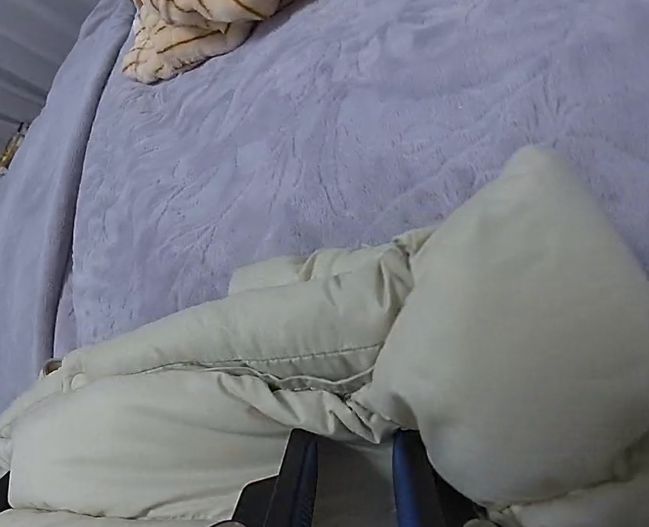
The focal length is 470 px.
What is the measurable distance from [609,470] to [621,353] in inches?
0.82

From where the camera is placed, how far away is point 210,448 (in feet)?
0.385

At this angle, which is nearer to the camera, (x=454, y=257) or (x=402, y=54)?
(x=454, y=257)

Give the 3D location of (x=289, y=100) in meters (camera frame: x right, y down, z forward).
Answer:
(-0.017, -0.076, 0.209)

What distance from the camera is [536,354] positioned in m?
0.074

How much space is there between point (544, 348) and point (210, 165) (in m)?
0.200

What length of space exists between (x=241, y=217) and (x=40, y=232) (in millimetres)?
357

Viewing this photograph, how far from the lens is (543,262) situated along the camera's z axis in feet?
0.267

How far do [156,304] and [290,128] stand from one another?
0.335 feet

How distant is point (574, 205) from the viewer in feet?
0.283

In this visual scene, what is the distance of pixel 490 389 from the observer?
0.076m

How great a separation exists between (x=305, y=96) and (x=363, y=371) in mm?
136

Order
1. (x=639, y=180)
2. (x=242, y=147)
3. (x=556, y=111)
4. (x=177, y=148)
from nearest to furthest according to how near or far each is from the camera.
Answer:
(x=639, y=180) → (x=556, y=111) → (x=242, y=147) → (x=177, y=148)

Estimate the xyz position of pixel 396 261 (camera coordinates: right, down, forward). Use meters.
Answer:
(0.018, -0.001, 0.117)

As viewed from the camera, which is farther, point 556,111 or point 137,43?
point 137,43

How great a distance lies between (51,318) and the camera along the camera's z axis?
326 millimetres

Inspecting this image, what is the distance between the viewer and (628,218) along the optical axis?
3.56 inches

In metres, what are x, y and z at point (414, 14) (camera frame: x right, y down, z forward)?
(0.036, -0.107, 0.177)

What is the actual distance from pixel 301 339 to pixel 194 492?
5.4cm

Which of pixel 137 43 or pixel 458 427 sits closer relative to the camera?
pixel 458 427

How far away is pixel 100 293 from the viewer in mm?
270

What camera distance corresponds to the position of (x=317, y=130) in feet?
0.598

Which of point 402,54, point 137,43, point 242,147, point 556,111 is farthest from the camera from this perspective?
point 137,43
